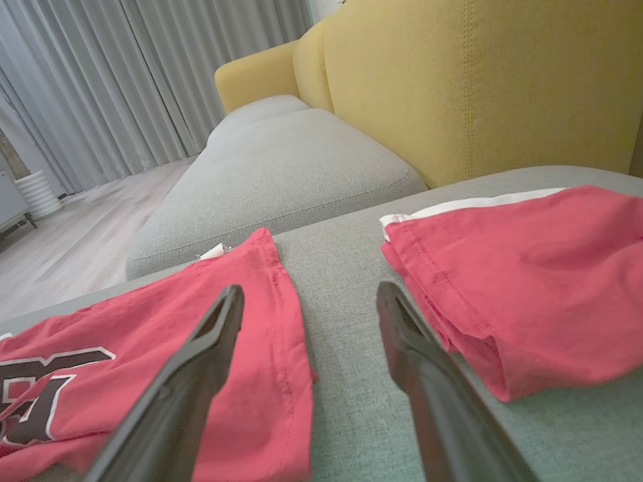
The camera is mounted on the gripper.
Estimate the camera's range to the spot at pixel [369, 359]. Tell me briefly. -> In camera coordinates, the spot at pixel [369, 359] has a depth of 18.6 centimeters.
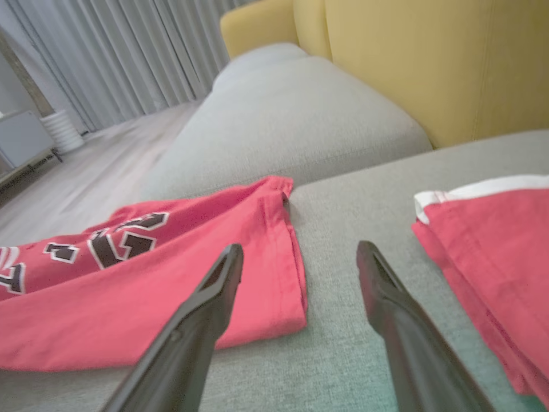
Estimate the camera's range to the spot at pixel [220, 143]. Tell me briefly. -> In camera coordinates, the spot at pixel [220, 143] has a depth of 57.0 centimeters.
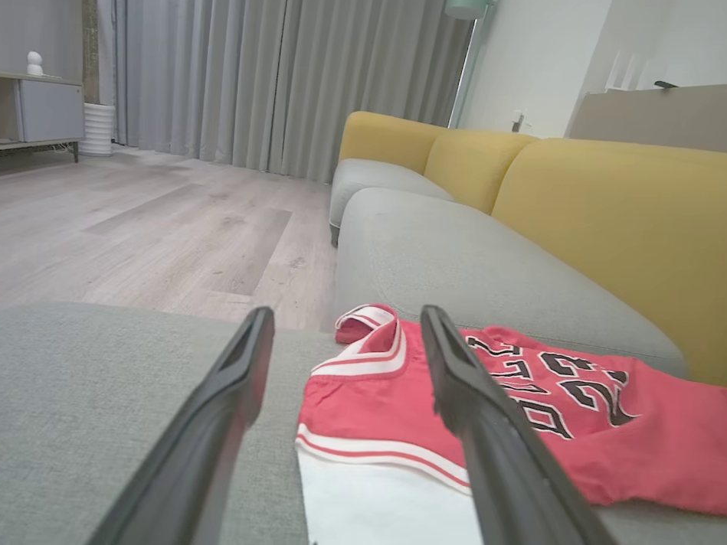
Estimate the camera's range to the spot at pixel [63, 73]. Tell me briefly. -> In camera coordinates, the spot at pixel [63, 73] has a depth of 249.7 centimeters.
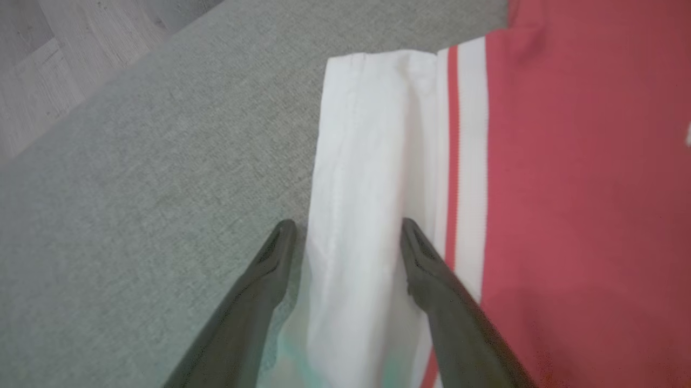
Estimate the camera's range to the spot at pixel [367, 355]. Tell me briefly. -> In camera coordinates, the spot at pixel [367, 355] has a depth of 8.2 centimeters.
